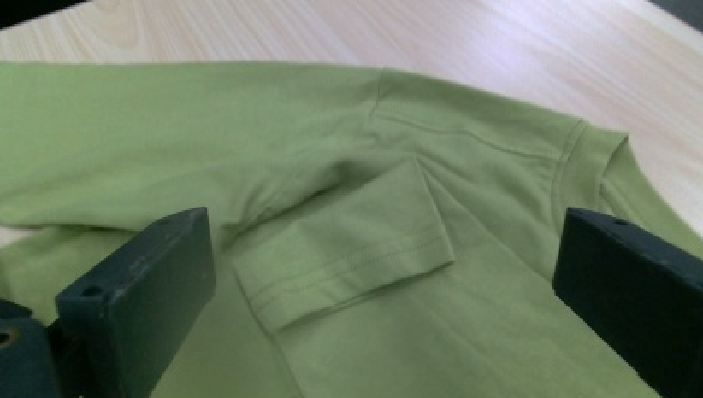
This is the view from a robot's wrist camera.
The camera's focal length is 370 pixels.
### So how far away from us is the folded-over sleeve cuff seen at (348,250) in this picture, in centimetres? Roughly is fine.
19 cm

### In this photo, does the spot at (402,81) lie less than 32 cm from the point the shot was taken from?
yes

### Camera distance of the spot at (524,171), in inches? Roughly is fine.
8 in

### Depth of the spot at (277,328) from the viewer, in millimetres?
172 mm

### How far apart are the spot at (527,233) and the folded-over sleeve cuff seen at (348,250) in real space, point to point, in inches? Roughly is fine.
4 in

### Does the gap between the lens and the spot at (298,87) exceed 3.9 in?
yes

